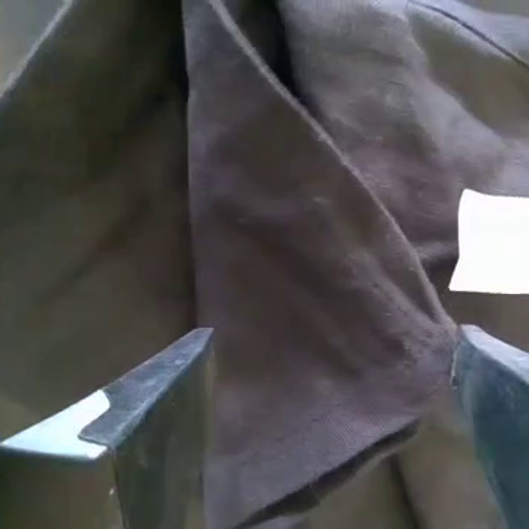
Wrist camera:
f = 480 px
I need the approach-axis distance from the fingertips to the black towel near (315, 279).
1.7 cm
